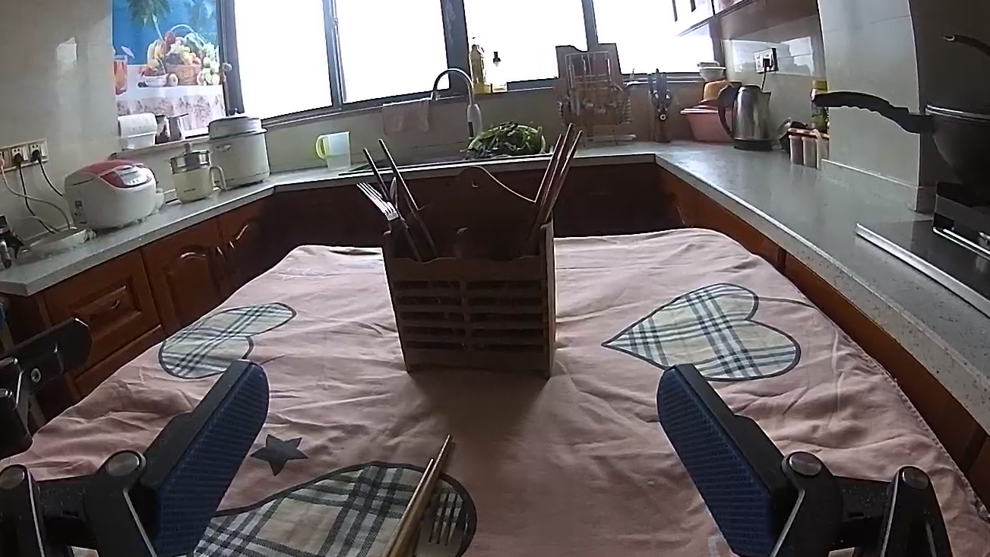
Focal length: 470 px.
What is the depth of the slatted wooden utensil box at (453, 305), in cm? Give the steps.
Actual span ≈ 14.7 cm
Opposite edges: (394, 310), (554, 298)
Span in pixels = √((554 − 394)² + (310 − 298)²) = 160 px
Depth = focal length × actual span / span in pixels = 470 × 14.7 / 160 = 43.2 cm
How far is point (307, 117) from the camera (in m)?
2.327
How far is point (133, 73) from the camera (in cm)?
170.4
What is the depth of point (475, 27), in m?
2.189
